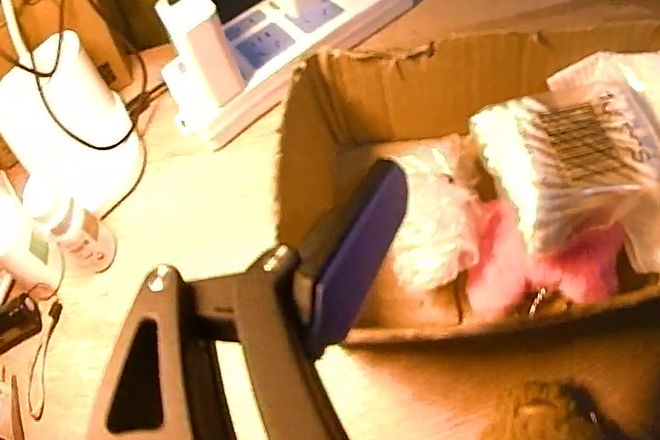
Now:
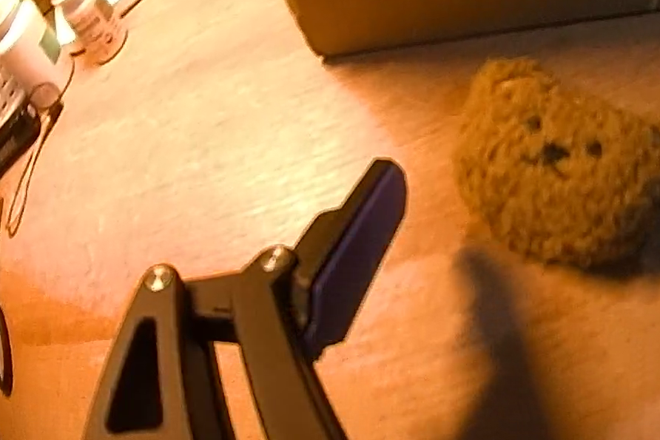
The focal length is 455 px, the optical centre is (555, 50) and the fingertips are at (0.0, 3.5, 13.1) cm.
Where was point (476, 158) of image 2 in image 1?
out of view
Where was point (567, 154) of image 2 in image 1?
out of view
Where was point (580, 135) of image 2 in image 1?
out of view
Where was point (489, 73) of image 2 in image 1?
[514, 397]
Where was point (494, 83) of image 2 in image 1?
[517, 406]
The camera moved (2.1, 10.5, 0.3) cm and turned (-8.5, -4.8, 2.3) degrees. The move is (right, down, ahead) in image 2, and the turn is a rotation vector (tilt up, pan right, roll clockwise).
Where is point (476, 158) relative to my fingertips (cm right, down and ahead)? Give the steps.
Same point in image 1: out of view, so can't triangulate
Estimated depth ≈ 12.3 cm
Right of the camera = (x - centre x) · depth / focal length = (476 - 555) · 12.3 / 455 = -2.1 cm
Down from the camera = (y - centre y) · depth / focal length = (158 - 50) · 12.3 / 455 = 2.9 cm
Offset = (right, down, depth) - fingertips = (-2.1, 2.9, 12.3) - (0.0, 3.5, 13.1) = (-2.1, -0.6, -0.8) cm
Would closing now pinch that exact spot? maybe
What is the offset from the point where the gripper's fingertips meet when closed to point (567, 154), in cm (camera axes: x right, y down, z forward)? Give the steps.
Same point in image 1: out of view, so can't triangulate
Estimated depth ≈ 12.0 cm
Right of the camera = (x - centre x) · depth / focal length = (567 - 555) · 12.0 / 455 = 0.3 cm
Down from the camera = (y - centre y) · depth / focal length = (154 - 50) · 12.0 / 455 = 2.7 cm
Offset = (right, down, depth) - fingertips = (0.3, 2.7, 12.0) - (0.0, 3.5, 13.1) = (0.3, -0.8, -1.1) cm
Would closing now pinch that exact spot? yes
